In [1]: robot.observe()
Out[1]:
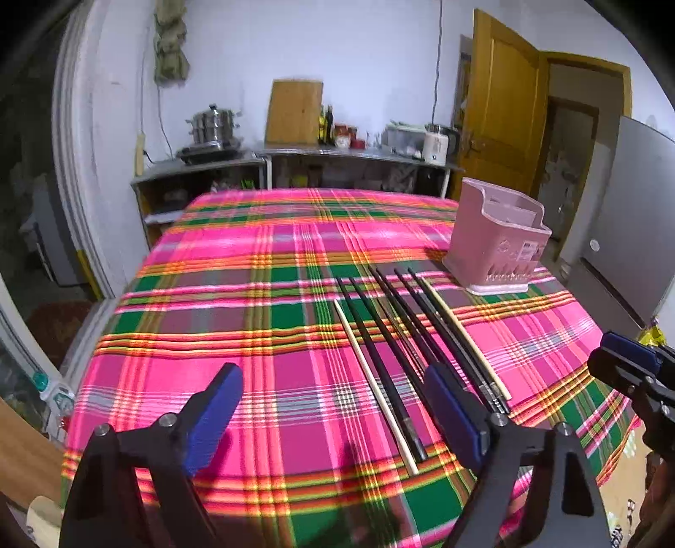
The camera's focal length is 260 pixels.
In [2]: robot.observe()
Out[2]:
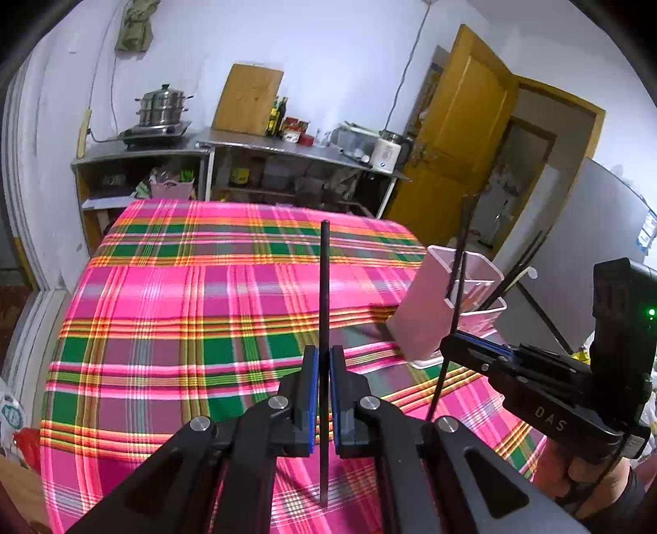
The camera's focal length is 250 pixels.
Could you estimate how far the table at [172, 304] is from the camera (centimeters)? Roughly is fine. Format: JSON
{"value_cm": 29}

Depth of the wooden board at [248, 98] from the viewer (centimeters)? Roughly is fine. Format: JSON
{"value_cm": 111}

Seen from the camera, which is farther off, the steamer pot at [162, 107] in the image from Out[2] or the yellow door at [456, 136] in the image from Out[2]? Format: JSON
{"value": "yellow door"}

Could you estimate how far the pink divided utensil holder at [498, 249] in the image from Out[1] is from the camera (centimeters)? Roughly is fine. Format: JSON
{"value_cm": 29}

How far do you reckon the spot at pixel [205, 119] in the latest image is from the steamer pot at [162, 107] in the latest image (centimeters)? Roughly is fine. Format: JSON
{"value_cm": 40}

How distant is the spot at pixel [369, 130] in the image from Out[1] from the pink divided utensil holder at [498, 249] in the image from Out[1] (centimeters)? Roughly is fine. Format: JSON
{"value_cm": 159}

